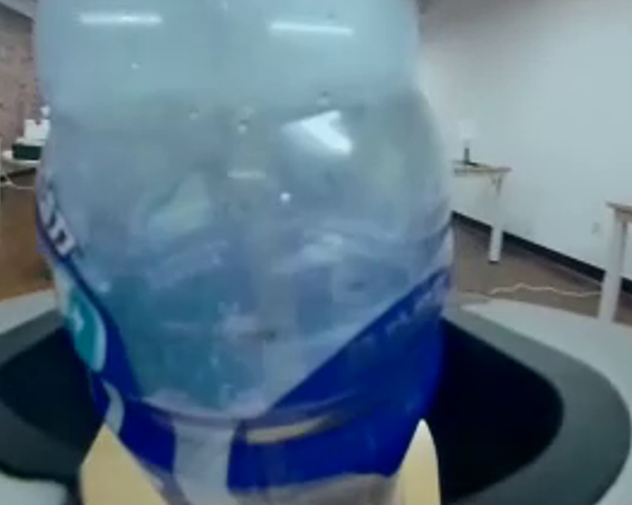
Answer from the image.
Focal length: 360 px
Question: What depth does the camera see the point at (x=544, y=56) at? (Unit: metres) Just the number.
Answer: 2.458

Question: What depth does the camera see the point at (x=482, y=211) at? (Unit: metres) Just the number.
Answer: 3.706

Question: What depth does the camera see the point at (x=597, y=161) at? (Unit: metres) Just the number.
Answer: 2.282

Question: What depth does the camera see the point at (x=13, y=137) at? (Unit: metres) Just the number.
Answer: 3.822

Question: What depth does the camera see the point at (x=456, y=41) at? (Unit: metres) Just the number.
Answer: 3.501

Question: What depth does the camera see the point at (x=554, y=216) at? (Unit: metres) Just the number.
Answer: 2.793

